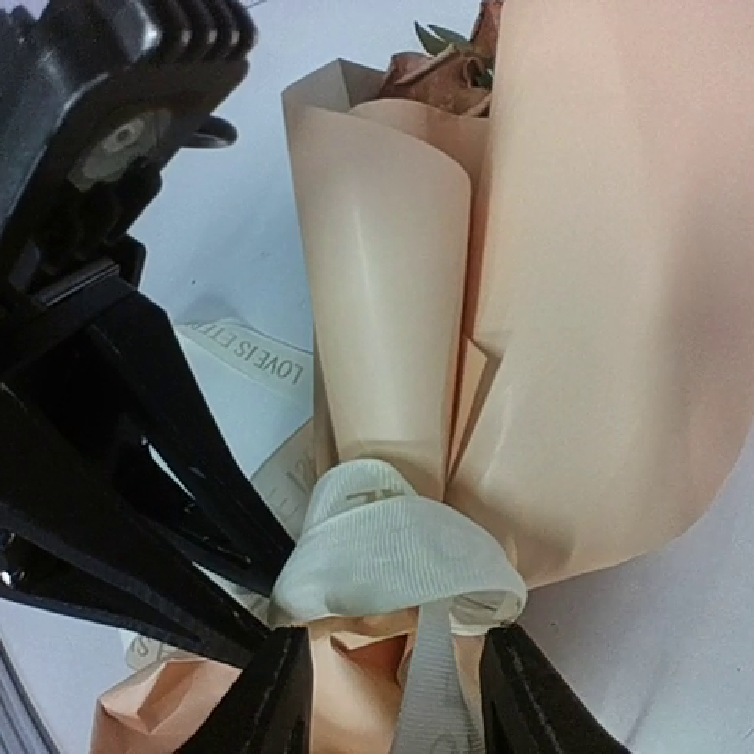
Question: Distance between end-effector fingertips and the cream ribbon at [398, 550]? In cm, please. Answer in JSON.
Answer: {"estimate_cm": 1.9}

